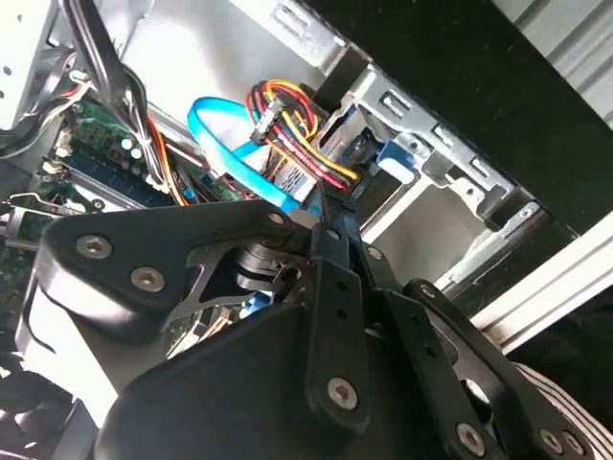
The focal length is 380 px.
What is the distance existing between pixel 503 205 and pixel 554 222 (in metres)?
0.023

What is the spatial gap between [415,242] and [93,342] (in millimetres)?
220

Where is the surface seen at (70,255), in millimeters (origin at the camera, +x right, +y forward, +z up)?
(-42, 68, -5)

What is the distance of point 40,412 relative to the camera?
0.315m

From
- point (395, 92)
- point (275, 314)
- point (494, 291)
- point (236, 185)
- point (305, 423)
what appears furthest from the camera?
point (236, 185)

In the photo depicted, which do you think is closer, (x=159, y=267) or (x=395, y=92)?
(x=159, y=267)

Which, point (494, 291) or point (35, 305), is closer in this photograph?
point (35, 305)

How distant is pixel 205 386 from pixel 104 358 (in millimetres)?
19

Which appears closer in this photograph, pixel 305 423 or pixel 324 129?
pixel 305 423

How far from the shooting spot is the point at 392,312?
0.093m

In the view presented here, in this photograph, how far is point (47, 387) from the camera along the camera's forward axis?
1.084 ft

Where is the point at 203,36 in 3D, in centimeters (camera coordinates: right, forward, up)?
(-7.5, 27.8, 14.1)

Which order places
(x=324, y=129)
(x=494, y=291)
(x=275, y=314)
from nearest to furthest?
1. (x=275, y=314)
2. (x=494, y=291)
3. (x=324, y=129)

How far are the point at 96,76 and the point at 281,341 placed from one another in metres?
0.192

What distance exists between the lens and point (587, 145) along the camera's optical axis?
0.464ft

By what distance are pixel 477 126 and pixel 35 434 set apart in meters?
0.382

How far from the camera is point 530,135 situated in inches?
5.47

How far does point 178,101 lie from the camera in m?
0.302

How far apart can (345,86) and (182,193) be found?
0.180m

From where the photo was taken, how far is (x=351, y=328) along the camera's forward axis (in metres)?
0.079

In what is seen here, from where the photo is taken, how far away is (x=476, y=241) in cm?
18.5

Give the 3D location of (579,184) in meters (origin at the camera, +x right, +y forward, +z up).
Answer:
(0.110, 0.150, 0.017)

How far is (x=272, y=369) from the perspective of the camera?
0.069 m
